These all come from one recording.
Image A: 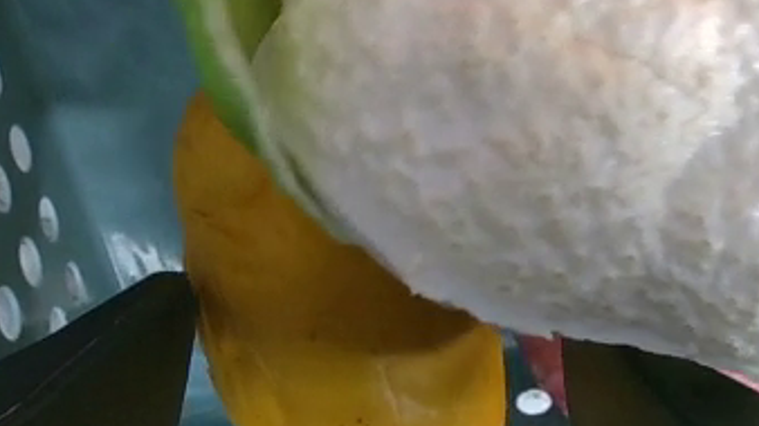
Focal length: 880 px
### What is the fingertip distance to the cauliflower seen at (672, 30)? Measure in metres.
0.085 m

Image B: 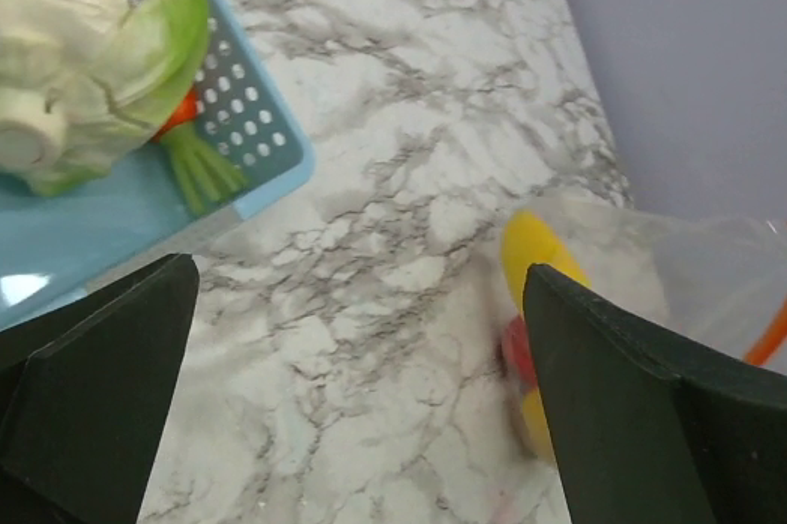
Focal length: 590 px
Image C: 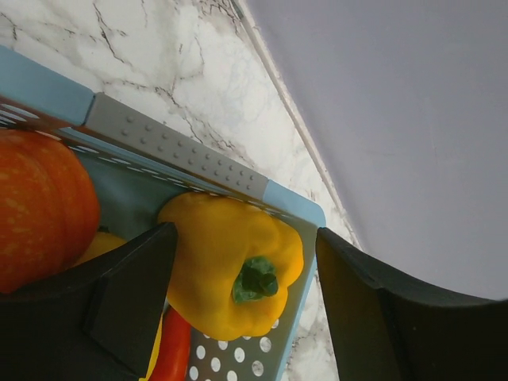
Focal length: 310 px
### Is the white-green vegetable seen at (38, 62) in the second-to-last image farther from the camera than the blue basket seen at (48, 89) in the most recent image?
Yes

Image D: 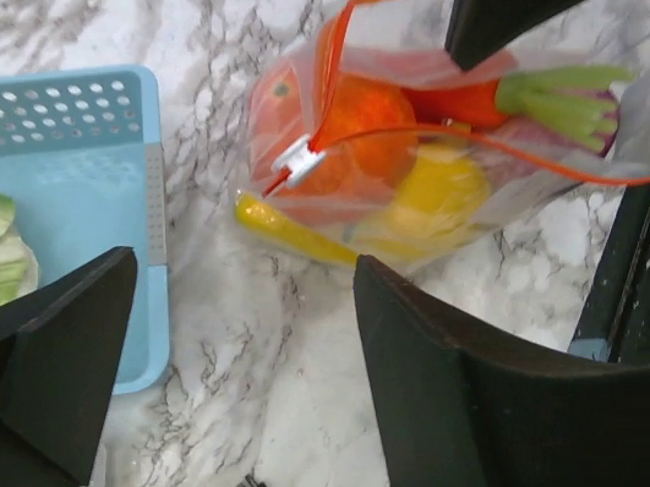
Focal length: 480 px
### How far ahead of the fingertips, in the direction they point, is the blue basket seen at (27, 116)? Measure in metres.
0.193 m

